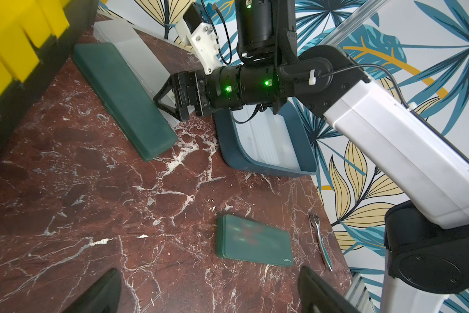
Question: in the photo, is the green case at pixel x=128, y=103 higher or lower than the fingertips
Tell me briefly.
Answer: The green case at pixel x=128, y=103 is higher in the photo.

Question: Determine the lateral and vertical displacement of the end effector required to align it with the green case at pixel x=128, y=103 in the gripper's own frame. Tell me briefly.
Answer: Move 131mm to the left and 36mm up.

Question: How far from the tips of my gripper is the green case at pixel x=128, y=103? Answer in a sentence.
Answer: The gap between the jaw tips and the green case at pixel x=128, y=103 is about 289mm.

